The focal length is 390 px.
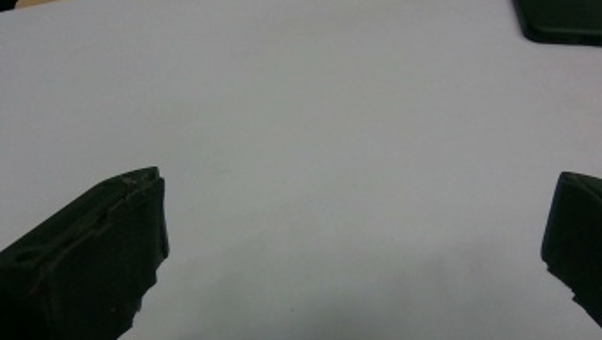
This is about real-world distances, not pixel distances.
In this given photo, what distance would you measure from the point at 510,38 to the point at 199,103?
0.220m

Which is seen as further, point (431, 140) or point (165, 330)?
point (431, 140)

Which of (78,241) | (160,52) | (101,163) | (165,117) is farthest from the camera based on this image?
(160,52)

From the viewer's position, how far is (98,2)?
0.348 metres

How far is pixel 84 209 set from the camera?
0.072 meters

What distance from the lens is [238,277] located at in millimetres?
160

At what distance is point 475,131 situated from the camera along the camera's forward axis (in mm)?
207

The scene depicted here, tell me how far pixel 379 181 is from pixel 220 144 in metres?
0.089

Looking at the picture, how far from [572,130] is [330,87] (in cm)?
13.9

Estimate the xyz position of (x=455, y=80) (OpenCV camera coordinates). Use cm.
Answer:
(9.8, -5.6, 23.8)

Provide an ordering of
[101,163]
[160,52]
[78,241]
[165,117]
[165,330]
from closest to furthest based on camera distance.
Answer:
1. [78,241]
2. [165,330]
3. [101,163]
4. [165,117]
5. [160,52]

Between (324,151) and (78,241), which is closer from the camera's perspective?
(78,241)

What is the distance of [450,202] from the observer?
0.581 feet

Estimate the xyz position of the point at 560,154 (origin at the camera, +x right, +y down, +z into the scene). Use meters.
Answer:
(0.134, -0.008, 0.191)

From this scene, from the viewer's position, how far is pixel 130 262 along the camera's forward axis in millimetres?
76

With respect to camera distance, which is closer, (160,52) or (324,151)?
(324,151)

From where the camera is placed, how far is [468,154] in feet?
0.642

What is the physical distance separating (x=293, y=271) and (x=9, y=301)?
4.44 inches

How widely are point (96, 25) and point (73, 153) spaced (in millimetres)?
153

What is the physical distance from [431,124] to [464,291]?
0.098 m

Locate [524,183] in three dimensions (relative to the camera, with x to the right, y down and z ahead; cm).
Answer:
(10.9, 0.6, 18.1)

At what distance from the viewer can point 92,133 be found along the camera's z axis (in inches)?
9.00

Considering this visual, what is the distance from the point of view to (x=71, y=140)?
0.226m
